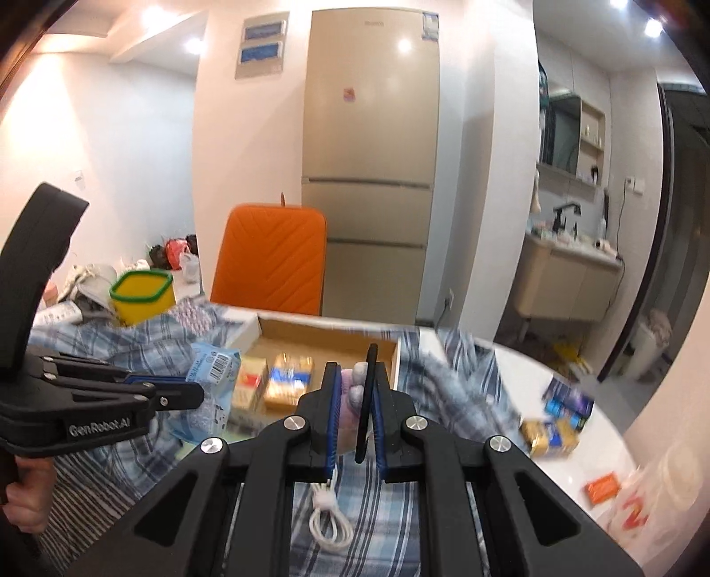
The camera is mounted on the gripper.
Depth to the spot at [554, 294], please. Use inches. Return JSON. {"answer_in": 45.6}
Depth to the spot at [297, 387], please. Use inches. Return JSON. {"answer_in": 13.1}
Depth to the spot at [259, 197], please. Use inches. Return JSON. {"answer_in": 59.1}
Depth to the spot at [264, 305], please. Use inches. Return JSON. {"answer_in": 29.4}
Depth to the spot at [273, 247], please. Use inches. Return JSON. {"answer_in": 27.5}
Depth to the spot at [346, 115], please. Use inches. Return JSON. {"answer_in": 33.3}
